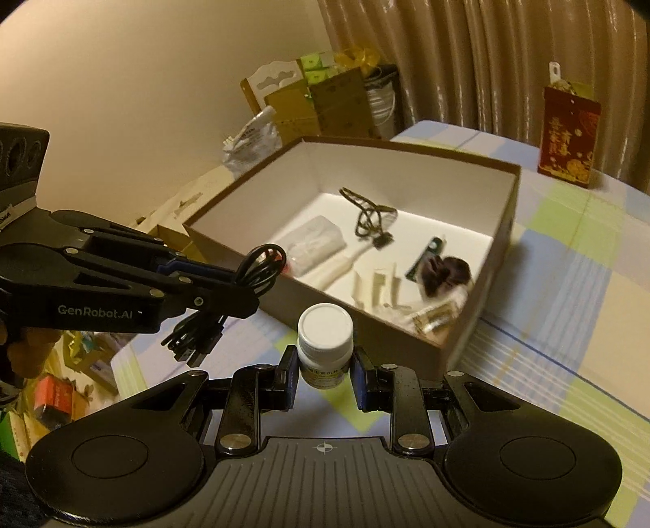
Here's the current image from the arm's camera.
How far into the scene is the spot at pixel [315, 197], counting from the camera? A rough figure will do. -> 51 cm.
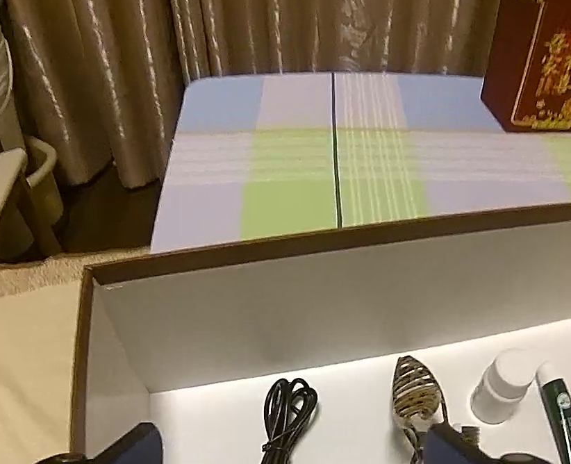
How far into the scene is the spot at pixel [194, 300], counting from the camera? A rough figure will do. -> 23 cm.
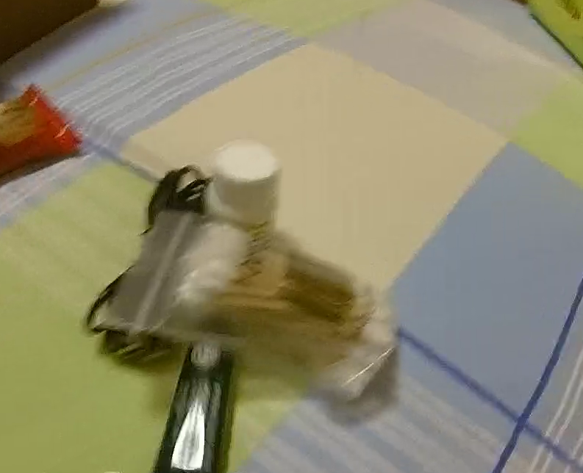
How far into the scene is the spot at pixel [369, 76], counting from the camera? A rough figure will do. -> 34 cm.
